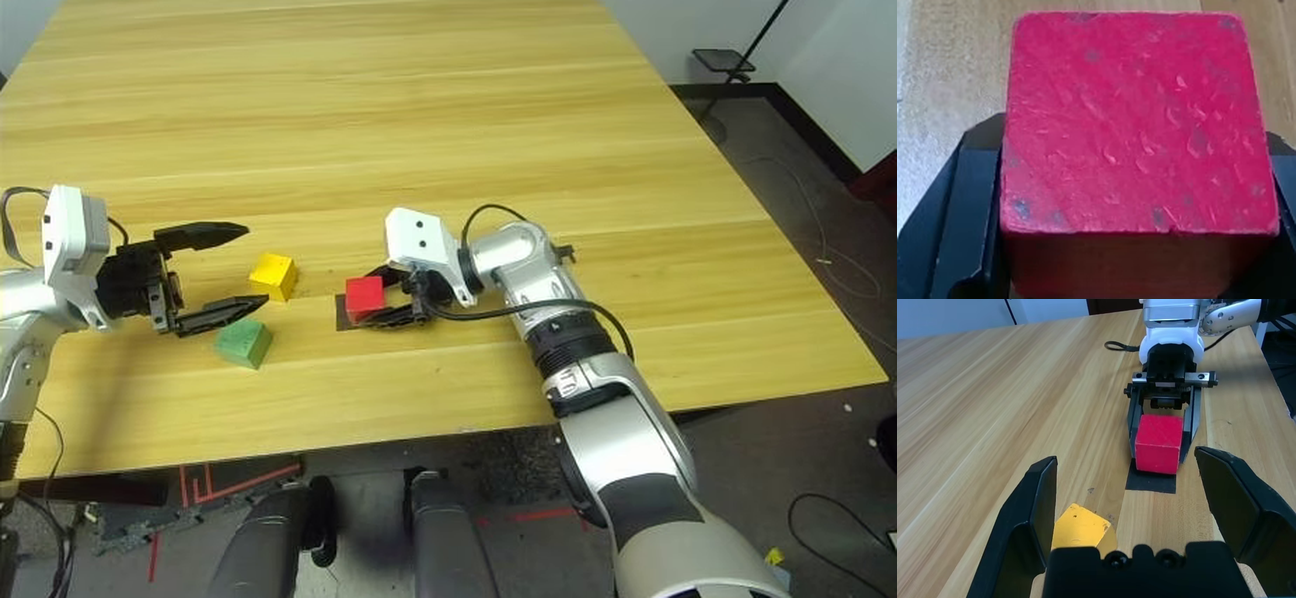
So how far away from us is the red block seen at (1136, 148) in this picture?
Roughly 9.4 centimetres
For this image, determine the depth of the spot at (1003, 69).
Roughly 15.3 centimetres
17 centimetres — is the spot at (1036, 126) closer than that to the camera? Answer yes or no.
Yes
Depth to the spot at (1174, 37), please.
Roughly 10.3 centimetres
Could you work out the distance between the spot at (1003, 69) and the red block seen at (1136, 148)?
Roughly 7.0 centimetres
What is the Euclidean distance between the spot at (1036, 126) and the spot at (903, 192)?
Roughly 5.6 centimetres
